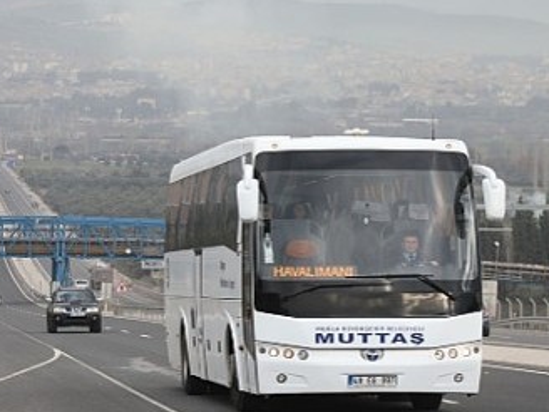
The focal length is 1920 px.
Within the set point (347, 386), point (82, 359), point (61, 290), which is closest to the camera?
point (347, 386)

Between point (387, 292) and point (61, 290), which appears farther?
point (61, 290)

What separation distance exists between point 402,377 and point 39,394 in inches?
307

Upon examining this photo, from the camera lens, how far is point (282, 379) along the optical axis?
21663 mm

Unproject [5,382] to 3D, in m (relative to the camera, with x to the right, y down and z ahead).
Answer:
(-4.33, 2.85, 31.09)

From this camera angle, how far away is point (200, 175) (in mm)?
26589

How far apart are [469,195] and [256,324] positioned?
2921mm

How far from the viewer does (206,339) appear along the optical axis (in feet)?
83.9

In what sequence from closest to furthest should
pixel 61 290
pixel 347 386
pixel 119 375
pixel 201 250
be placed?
pixel 347 386 < pixel 201 250 < pixel 119 375 < pixel 61 290

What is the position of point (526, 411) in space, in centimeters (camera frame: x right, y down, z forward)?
(306, 249, 2334)

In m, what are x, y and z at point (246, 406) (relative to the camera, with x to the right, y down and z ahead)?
(-0.33, 2.42, 23.31)

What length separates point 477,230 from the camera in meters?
22.4

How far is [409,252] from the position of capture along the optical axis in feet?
72.2

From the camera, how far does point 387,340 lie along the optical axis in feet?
71.1

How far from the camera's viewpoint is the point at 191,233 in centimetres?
2706

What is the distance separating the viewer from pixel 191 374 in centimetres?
2723

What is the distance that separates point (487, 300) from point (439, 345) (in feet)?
186

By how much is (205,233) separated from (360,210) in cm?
407

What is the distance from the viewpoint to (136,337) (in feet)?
192

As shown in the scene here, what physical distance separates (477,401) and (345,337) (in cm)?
449

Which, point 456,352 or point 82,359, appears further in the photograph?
point 82,359

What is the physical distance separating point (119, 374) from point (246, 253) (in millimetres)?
12306

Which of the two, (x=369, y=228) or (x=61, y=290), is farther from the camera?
(x=61, y=290)
